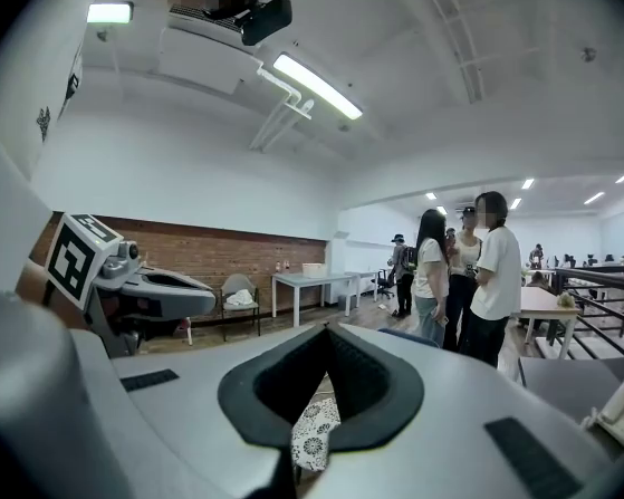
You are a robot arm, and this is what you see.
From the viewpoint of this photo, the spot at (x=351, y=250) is 4.19 meters away.
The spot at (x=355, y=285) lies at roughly 4.02 meters from the camera.
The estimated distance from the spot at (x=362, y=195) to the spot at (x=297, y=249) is 1.66 meters.
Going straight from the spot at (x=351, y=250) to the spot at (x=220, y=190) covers 3.19 meters.
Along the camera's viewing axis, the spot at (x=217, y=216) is 2.26 meters out.
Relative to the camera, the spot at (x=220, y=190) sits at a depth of 2.25 meters.
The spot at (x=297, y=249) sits 3.24 meters from the camera.
